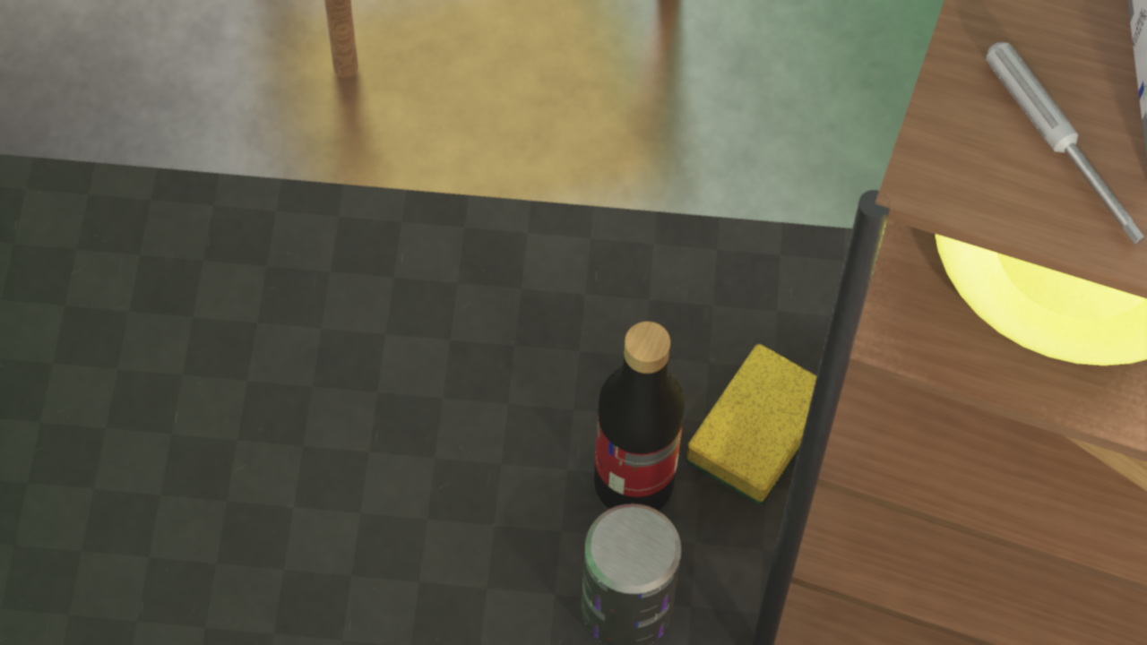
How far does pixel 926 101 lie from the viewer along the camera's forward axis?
119.4 cm

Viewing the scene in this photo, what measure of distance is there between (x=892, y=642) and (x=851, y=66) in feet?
3.617

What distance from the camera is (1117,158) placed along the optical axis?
1.181 m

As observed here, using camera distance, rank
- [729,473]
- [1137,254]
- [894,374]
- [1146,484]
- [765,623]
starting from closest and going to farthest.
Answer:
1. [1137,254]
2. [894,374]
3. [1146,484]
4. [765,623]
5. [729,473]

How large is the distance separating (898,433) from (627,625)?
1.050ft

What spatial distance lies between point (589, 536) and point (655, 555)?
4.8 cm

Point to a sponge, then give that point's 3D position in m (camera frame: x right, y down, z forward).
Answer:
(754, 425), at (0.135, 0.077, 1.805)

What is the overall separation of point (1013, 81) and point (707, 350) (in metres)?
0.704

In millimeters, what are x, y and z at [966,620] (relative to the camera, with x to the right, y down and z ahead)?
(257, 195, 1587)

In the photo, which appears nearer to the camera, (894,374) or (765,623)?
(894,374)

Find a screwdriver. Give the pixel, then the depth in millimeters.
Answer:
[1053,124], 1172 millimeters

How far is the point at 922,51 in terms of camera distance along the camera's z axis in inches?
107.52

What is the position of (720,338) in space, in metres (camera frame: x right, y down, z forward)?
(0.113, 0.012, 1.872)

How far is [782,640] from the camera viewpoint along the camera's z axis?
1750 millimetres

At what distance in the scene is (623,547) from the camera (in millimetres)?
1661

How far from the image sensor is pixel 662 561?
165.7 cm

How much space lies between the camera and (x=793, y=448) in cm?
180.1

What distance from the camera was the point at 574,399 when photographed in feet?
6.057

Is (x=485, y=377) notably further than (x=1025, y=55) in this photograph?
Yes
